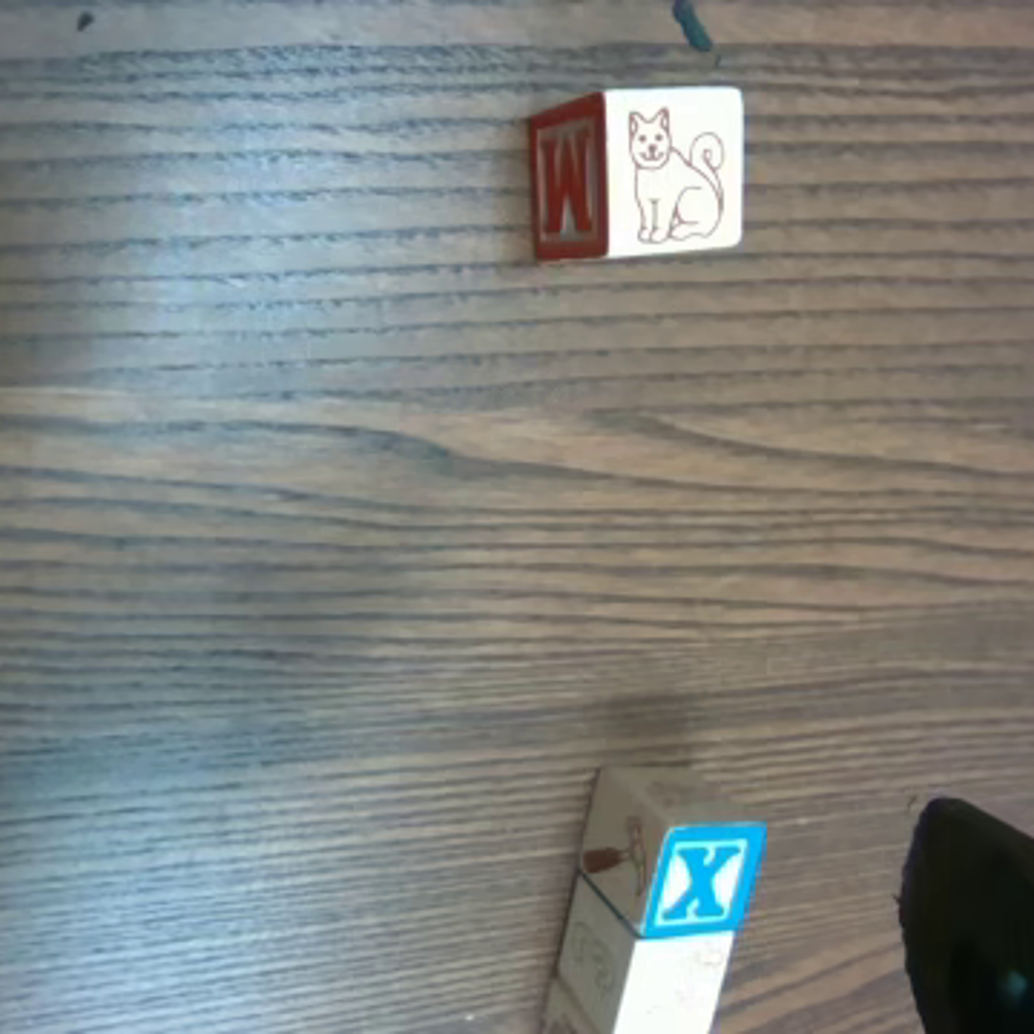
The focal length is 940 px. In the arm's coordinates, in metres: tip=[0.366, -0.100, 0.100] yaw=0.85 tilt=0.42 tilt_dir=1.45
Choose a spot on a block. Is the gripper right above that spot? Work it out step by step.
Block: at (633, 147)
Where the gripper would land: (223, 570)
Offset right in the image ~ 0.072 m
Offset up in the image ~ 0.083 m
Image right, in the arm's axes = (cos(yaw), sin(yaw)) = (cos(0.85), sin(0.85)) = (0.660, 0.751)
Image up, in the arm's axes = (-sin(yaw), cos(yaw)) = (-0.751, 0.660)
Move = offset right * image right + offset up * image up = 0.072 * (0.660, 0.751) + 0.083 * (-0.751, 0.660) = (-0.015, 0.109) m
Target = tip + move = (0.366, -0.100) + (-0.015, 0.109) = (0.351, 0.009) m
Length of the move = sqrt((-0.015)**2 + 0.109**2) = 0.110 m
Lined up (within 0.02 m)? 0.110 >= 0.02, so no
